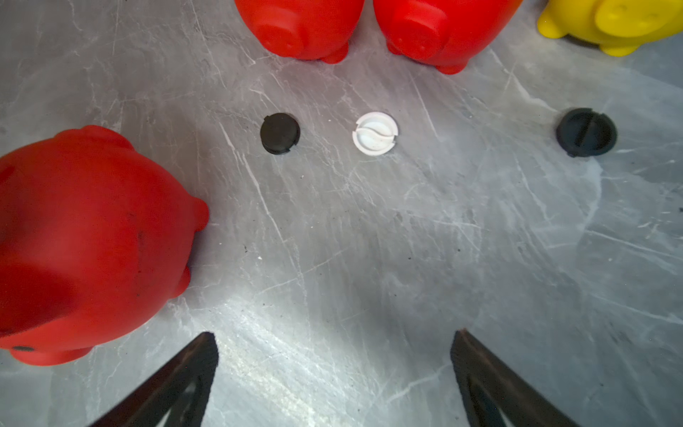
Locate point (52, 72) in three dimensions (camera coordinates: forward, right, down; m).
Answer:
(0.269, -0.319, -0.143)

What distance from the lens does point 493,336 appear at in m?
0.157

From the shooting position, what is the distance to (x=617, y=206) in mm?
165

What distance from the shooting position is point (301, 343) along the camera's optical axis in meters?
0.171

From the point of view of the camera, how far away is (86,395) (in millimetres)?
182

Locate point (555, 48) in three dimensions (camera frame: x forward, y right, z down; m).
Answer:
(0.198, 0.184, -0.124)

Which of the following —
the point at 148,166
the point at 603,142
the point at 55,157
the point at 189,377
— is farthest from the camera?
the point at 603,142

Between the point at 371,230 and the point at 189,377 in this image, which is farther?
the point at 371,230

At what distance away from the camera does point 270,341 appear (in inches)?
6.85

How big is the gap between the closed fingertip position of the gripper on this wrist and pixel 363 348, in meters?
0.082

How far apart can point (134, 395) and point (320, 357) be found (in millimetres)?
122

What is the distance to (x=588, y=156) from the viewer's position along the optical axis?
17.2 cm

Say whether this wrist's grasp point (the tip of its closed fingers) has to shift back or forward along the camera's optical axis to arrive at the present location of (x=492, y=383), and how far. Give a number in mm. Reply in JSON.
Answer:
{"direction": "back", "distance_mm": 23}

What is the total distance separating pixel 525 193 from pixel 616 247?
6.2 cm

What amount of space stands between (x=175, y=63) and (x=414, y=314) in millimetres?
313

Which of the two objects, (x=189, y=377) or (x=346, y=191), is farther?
(x=346, y=191)

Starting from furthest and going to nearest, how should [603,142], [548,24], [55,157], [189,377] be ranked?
[548,24] > [603,142] > [55,157] > [189,377]

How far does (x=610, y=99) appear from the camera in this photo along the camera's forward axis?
18.3 centimetres

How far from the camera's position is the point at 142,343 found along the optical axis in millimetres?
185

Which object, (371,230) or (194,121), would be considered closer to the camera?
(371,230)

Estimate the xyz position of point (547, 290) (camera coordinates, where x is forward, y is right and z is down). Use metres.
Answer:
(0.159, 0.142, 0.051)

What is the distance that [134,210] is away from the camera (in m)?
0.130

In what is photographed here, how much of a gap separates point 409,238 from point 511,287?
72 millimetres

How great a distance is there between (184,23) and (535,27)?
342 millimetres

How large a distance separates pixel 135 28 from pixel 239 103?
0.170m

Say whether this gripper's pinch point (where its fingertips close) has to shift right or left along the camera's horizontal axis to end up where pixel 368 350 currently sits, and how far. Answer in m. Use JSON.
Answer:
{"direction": "right", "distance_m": 0.023}

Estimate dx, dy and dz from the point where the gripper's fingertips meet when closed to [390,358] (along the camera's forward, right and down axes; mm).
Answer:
(66, 38, 43)
